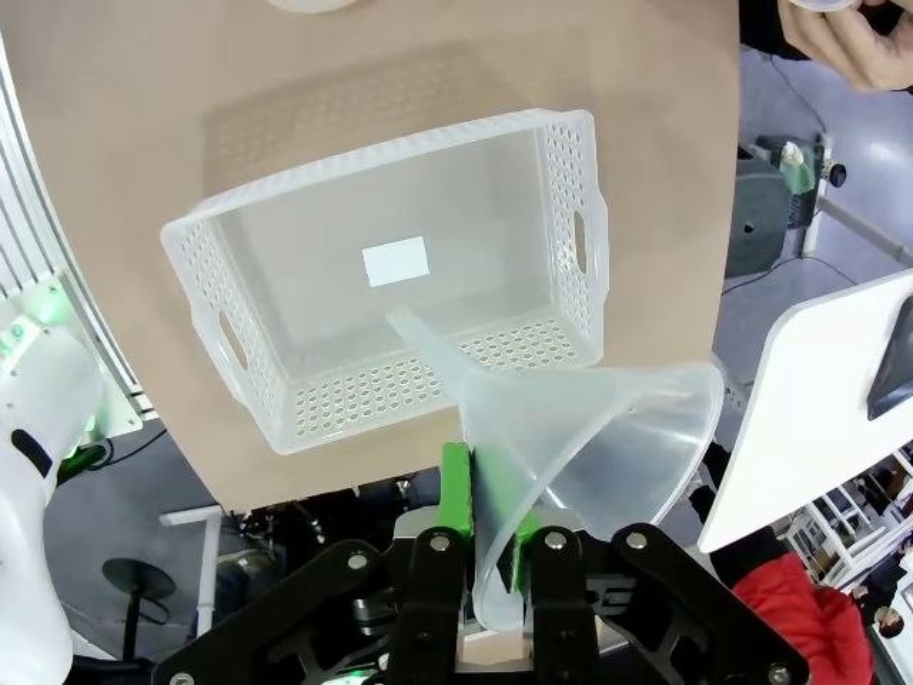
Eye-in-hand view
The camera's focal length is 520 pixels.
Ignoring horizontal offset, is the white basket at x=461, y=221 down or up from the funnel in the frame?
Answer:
up
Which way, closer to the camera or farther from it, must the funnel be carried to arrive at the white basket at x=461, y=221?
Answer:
farther
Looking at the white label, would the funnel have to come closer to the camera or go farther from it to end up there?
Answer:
farther
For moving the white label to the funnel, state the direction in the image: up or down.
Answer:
down
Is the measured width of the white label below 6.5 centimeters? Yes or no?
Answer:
yes
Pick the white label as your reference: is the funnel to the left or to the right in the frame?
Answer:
right
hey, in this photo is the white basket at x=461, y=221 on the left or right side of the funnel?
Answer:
left
